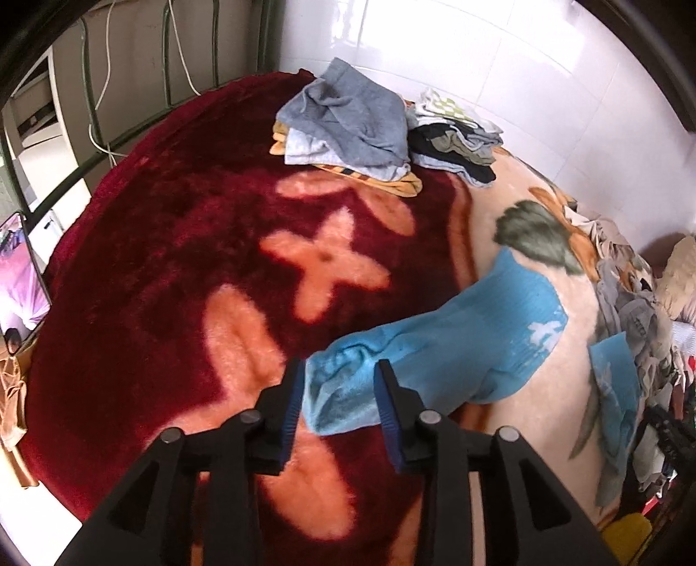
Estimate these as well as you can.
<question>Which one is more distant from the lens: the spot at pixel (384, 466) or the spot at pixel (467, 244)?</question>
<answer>spot at pixel (467, 244)</answer>
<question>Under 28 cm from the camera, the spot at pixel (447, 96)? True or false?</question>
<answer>False</answer>
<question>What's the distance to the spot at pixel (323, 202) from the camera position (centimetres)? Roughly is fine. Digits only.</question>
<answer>23</answer>
